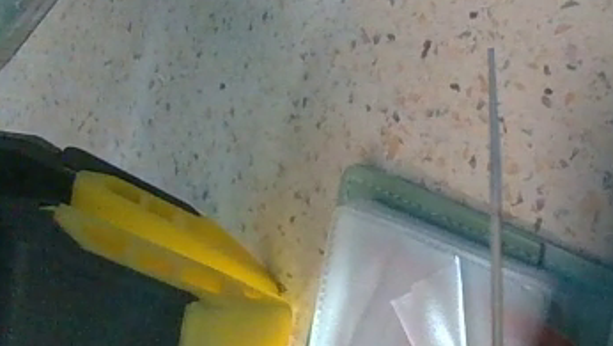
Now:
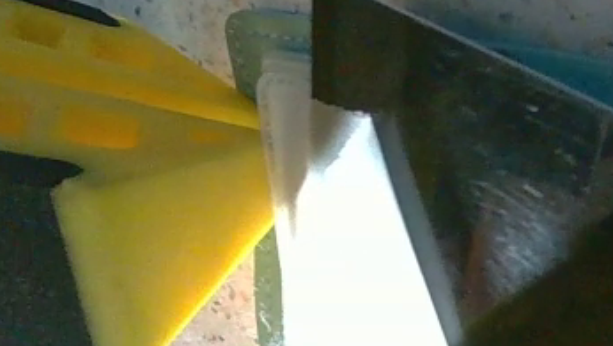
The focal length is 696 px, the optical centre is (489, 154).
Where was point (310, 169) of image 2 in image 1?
moved
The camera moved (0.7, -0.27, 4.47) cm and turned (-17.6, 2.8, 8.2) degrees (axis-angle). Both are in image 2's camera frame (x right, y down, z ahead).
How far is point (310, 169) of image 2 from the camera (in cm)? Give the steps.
Same point in image 1: it moved, so can't triangulate
Depth by eye ≈ 10.4 cm
